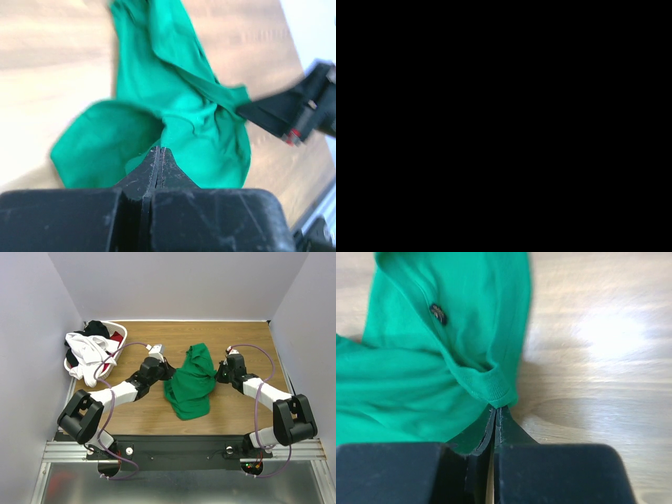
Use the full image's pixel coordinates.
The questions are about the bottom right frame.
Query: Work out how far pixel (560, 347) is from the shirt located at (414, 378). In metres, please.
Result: 0.143 metres
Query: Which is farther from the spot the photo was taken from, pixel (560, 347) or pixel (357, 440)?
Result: Pixel (357, 440)
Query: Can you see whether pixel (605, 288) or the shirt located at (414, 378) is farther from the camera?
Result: The shirt located at (414, 378)
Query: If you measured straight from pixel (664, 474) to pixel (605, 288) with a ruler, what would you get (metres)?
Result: 0.160 metres
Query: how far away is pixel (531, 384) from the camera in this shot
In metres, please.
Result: 0.193 metres
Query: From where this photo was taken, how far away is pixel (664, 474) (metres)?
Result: 0.170 metres
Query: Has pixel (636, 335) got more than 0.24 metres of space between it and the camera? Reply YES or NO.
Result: NO
